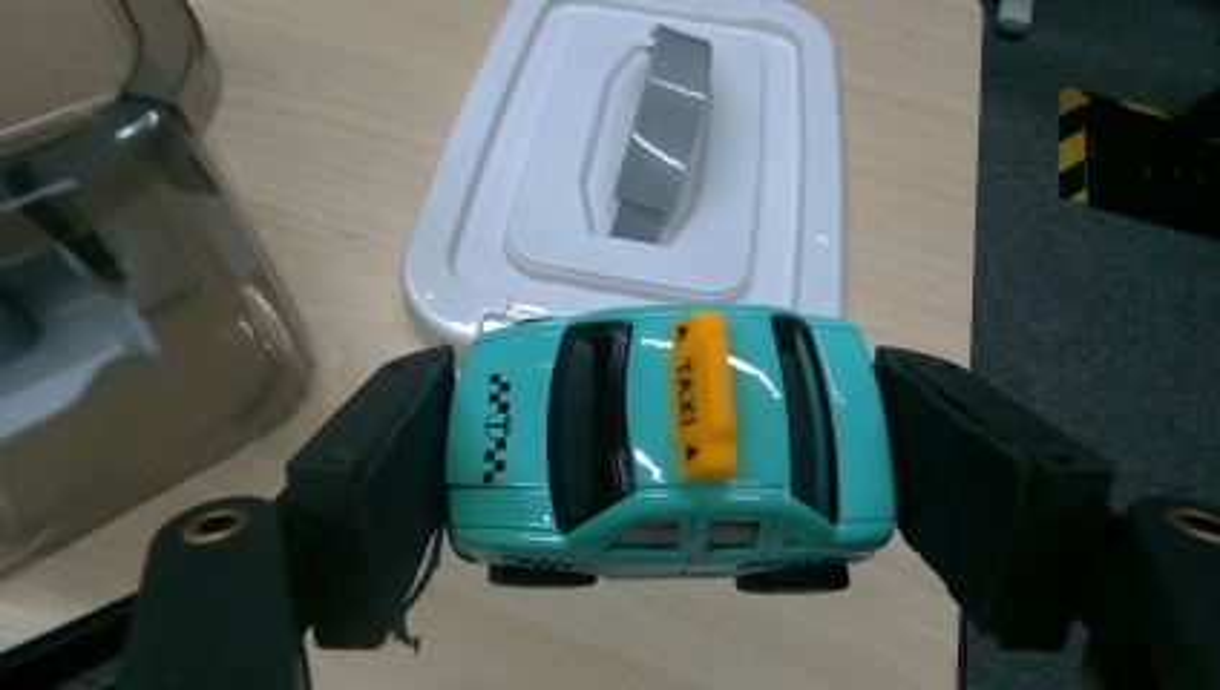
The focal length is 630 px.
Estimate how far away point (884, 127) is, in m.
0.30
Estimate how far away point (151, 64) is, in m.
0.11
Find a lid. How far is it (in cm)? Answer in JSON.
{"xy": [648, 159], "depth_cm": 23.9}
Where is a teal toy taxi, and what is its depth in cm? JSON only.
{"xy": [668, 438], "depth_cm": 7.7}
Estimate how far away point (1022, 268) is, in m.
1.06
